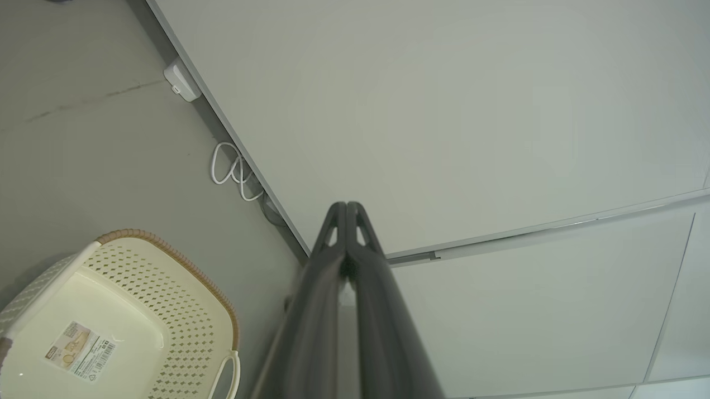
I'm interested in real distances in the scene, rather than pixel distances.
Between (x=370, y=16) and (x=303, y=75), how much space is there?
19.5 cm

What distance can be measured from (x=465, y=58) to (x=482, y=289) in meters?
0.800

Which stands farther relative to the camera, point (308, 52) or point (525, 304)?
point (525, 304)

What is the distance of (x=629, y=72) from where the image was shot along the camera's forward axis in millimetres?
559

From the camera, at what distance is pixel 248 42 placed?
23.58 inches

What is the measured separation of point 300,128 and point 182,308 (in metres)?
0.475

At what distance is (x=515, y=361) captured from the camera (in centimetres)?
125.3

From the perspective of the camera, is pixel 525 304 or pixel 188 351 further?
pixel 525 304

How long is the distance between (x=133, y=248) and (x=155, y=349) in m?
0.224

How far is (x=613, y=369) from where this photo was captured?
3.984 ft

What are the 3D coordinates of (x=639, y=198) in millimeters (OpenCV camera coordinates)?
(804, -2, 732)

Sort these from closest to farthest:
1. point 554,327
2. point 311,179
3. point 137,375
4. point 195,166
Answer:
1. point 137,375
2. point 195,166
3. point 311,179
4. point 554,327

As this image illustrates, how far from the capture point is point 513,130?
662mm

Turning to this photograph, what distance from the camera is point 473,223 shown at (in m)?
0.840

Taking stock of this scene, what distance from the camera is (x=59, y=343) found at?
1.159ft

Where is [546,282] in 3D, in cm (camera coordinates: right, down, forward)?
(66.8, 28.9, 94.1)

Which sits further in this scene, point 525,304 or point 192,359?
point 525,304

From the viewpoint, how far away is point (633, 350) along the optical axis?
1120 mm

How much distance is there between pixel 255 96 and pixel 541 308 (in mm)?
1222

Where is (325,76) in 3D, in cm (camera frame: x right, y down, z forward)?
(-6.7, -28.9, 62.9)

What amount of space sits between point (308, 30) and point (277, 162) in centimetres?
35.2

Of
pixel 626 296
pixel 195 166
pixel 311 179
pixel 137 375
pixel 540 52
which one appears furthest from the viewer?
pixel 626 296

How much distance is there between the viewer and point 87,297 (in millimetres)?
398
